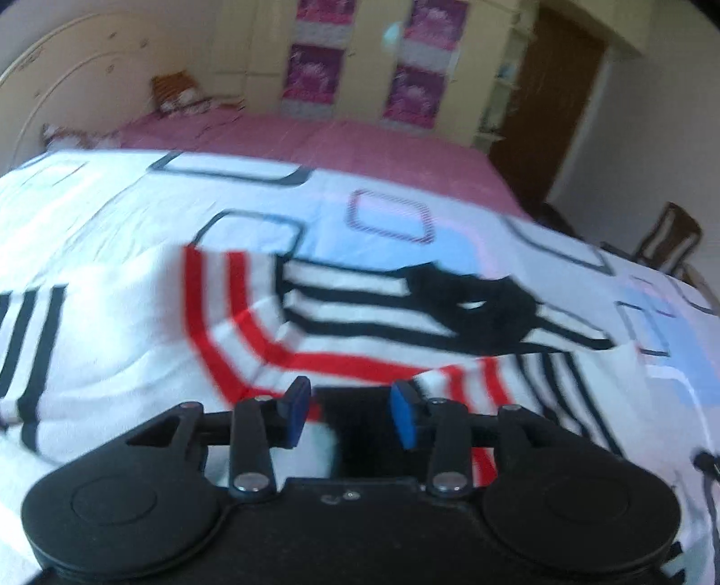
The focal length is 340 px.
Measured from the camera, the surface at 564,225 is 2.804 m away.
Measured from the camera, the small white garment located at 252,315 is 0.238 m away.
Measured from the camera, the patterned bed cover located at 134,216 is 0.312 m away.
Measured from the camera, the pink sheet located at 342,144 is 1.359 m away.
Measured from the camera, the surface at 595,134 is 2.399 m away.
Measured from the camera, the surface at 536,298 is 0.338 m away.
